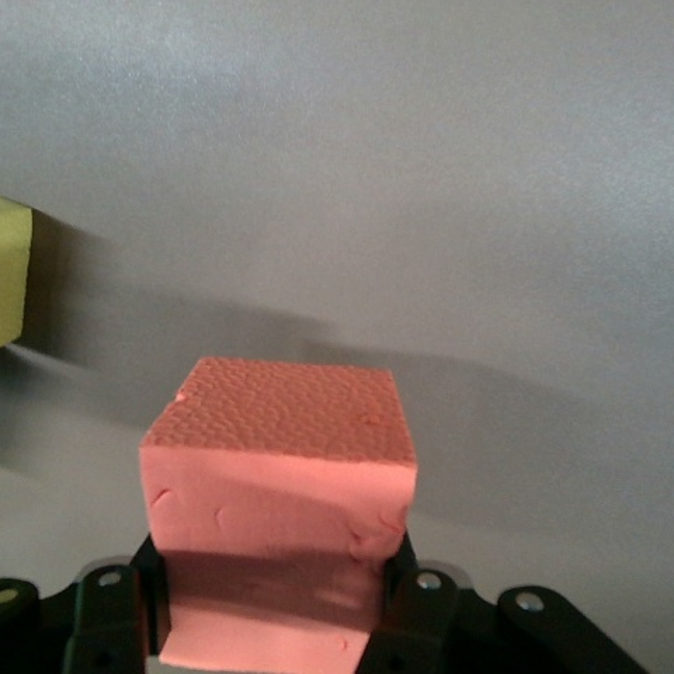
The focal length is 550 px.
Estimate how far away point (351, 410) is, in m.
0.141
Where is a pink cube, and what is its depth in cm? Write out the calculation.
Position in the image: (280, 464)
Edges: (148, 509), (404, 526)
Apparent size = sqrt((404 - 148)**2 + (526 - 509)**2) = 257 px
Real size ~ 5.7 cm
Distance from the camera = focal length * real size / apparent size = 550 * 5.7 / 257 = 12.2 cm
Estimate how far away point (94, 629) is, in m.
0.092
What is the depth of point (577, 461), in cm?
22.2
